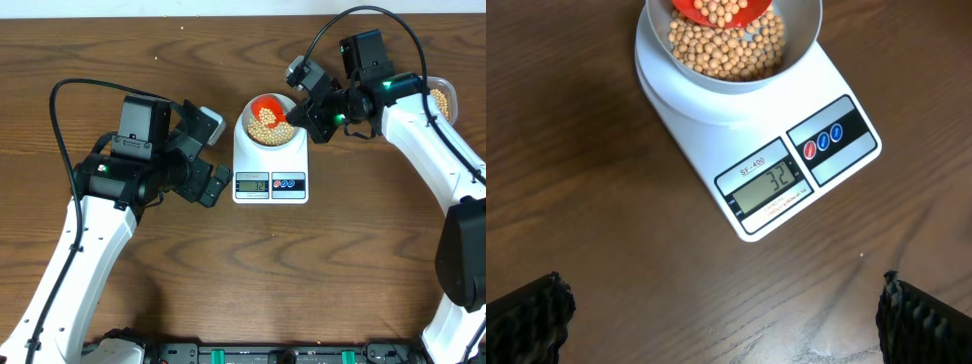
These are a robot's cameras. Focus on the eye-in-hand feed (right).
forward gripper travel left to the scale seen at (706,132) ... 18.6 cm
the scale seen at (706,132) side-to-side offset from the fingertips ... 1.7 cm to the left
